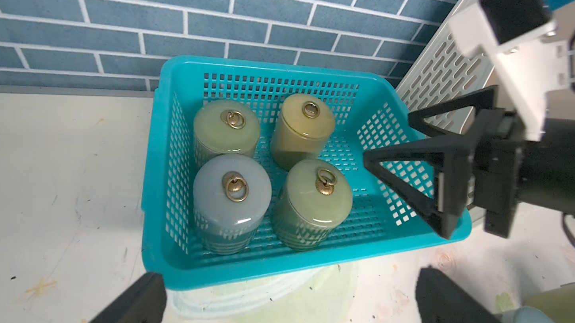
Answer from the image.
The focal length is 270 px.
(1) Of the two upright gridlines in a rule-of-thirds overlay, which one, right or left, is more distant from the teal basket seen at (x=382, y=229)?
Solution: left
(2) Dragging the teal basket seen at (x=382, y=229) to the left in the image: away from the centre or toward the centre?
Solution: toward the centre
